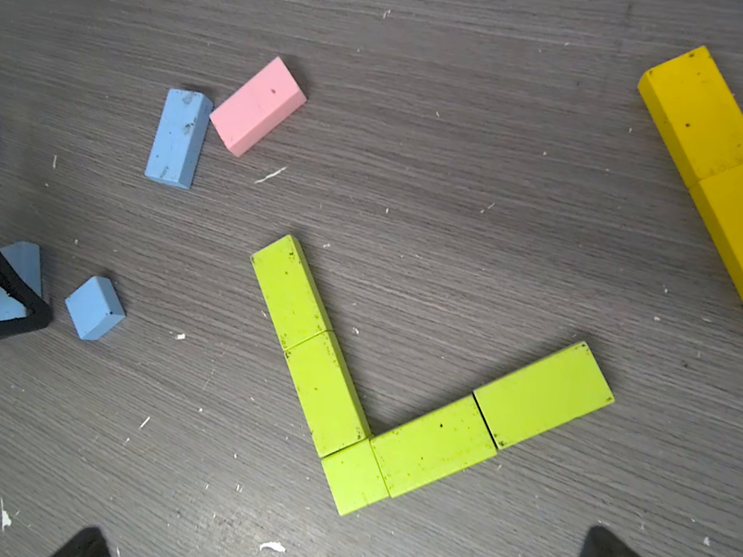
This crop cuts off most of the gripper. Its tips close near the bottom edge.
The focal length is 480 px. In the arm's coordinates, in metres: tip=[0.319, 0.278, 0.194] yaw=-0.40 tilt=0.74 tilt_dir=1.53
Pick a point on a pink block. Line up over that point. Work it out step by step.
Pink block: at (258, 107)
Going straight down, the gripper lands at: (455, 449)
Offset right in the image: about -0.118 m
Offset up in the image: about 0.195 m
Image right, in the arm's axes = (cos(yaw), sin(yaw)) = (cos(-0.40), sin(-0.40)) = (0.921, -0.389)
Image up, in the arm's axes = (-sin(yaw), cos(yaw)) = (0.389, 0.921)
Move = offset right * image right + offset up * image up = -0.118 * (0.921, -0.389) + 0.195 * (0.389, 0.921) = (-0.033, 0.225) m
New position = tip + move = (0.319, 0.278) + (-0.033, 0.225) = (0.286, 0.503) m
Length of the move = sqrt((-0.033)^2 + 0.225^2) = 0.227 m
Lined up already (within 0.02 m)? 0.227 >= 0.02, so no
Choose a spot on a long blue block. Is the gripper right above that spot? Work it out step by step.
Long blue block: at (177, 140)
Going straight down, the gripper lands at: (455, 449)
Offset right in the image: about -0.180 m
Offset up in the image: about 0.182 m
Image right, in the arm's axes = (cos(yaw), sin(yaw)) = (cos(-0.40), sin(-0.40)) = (0.921, -0.389)
Image up, in the arm's axes = (-sin(yaw), cos(yaw)) = (0.389, 0.921)
Move = offset right * image right + offset up * image up = -0.180 * (0.921, -0.389) + 0.182 * (0.389, 0.921) = (-0.095, 0.238) m
New position = tip + move = (0.319, 0.278) + (-0.095, 0.238) = (0.224, 0.516) m
Length of the move = sqrt((-0.095)^2 + 0.238^2) = 0.256 m
Lined up (within 0.02 m)? 0.256 >= 0.02, so no
